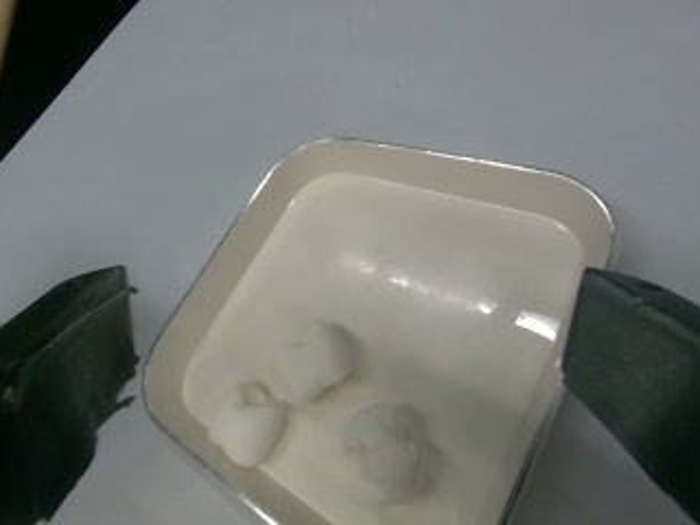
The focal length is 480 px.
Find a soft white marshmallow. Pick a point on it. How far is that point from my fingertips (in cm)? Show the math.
Where the fingertips would meet: at (336, 298), depth ≈ 11.2 cm
Soft white marshmallow: at (246, 427), depth ≈ 17.6 cm
Ahead = object depth - fingertip depth = 17.6 - 11.2 = 6.4 cm
Right of the fingertips ≈ -2.8 cm
Down from the fingertips ≈ 5.2 cm
Total distance = sqrt(ahead^2 + right^2 + down^2) = sqrt(6.4^2 + (-2.8)^2 + 5.2^2) = 8.7 cm
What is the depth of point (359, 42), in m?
0.286
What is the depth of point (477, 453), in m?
0.151
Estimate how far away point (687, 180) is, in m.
0.166
